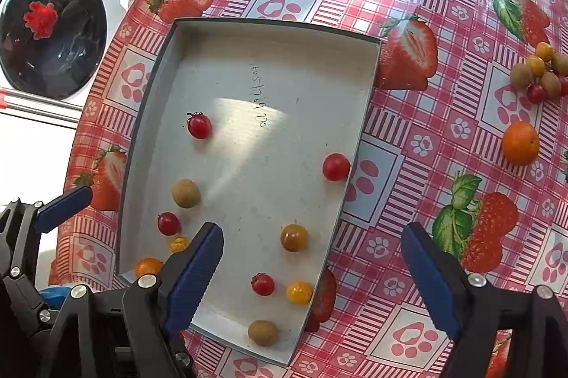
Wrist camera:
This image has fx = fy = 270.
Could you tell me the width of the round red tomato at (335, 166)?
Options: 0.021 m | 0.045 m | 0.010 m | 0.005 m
0.021 m
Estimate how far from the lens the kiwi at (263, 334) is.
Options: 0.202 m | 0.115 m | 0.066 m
0.202 m
